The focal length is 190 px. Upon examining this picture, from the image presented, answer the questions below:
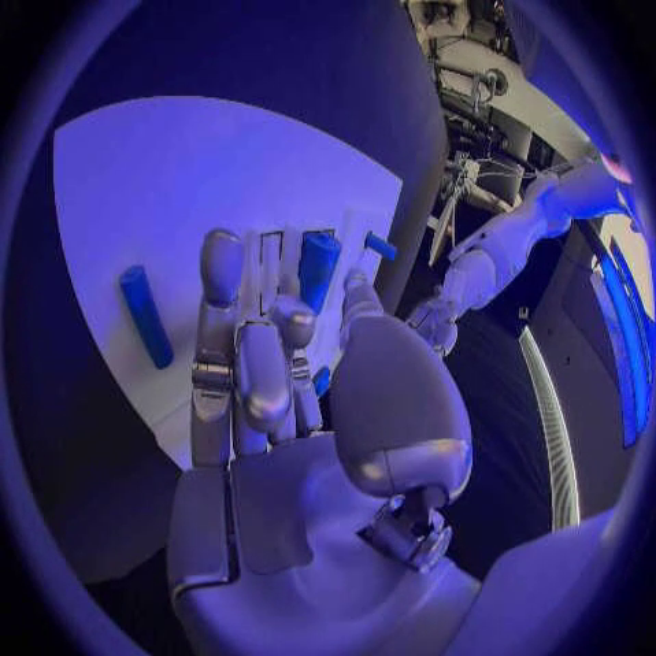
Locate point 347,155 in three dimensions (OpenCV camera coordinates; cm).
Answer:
(2.0, -13.7, 15.2)

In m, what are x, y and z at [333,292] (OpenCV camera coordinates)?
(0.008, -0.039, 0.252)

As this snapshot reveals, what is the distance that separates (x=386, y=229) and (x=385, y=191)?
68 mm

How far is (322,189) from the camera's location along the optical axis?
0.487 ft

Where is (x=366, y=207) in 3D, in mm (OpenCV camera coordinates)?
(51, -127, 220)

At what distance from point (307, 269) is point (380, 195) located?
16.9 centimetres

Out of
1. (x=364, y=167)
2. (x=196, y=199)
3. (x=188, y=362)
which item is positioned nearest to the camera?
(x=196, y=199)

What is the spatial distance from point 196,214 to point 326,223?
0.406 feet

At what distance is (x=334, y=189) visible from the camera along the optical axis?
161 mm

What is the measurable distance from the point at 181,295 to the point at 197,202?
4.6cm

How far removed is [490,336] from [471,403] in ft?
3.302

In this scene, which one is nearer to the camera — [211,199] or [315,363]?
[211,199]

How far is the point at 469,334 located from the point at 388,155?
1715mm

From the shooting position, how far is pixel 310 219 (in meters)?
0.154

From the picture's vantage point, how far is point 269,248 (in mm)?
132

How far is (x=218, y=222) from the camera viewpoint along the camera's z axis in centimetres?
9.2

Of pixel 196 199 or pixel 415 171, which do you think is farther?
pixel 415 171

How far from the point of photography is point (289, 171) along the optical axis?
11.5 centimetres

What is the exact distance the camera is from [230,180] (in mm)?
86

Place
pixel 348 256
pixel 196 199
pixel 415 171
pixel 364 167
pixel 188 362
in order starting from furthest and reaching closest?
pixel 415 171, pixel 348 256, pixel 364 167, pixel 188 362, pixel 196 199

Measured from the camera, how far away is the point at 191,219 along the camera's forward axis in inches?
3.04

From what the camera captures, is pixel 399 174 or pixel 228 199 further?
pixel 399 174

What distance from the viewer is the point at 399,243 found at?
0.408m
